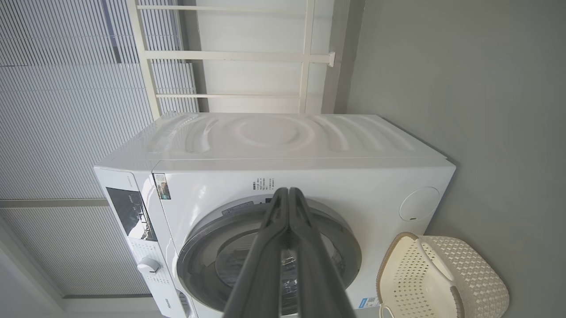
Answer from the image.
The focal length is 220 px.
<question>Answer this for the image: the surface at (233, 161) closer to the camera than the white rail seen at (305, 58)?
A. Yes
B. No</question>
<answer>A</answer>
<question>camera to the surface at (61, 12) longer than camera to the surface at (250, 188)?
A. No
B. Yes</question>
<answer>B</answer>
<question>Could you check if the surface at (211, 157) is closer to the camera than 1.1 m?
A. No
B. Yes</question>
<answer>B</answer>
